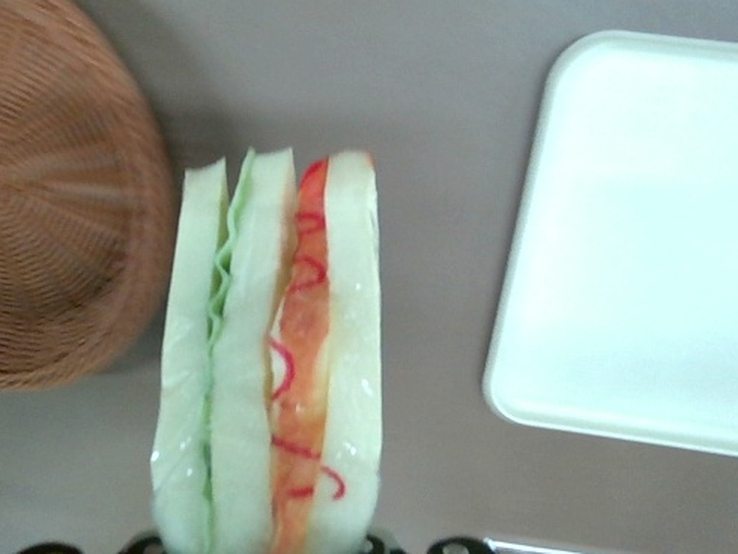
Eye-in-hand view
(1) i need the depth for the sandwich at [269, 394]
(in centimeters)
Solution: Somewhere near 10.7 cm.
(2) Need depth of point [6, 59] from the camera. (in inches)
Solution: Around 14.4 in.
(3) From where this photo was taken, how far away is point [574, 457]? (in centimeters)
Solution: 44.5 cm, roughly.
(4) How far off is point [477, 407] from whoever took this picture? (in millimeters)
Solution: Its depth is about 439 mm.
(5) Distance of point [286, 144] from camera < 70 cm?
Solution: Yes
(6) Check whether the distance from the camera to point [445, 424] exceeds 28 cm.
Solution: Yes
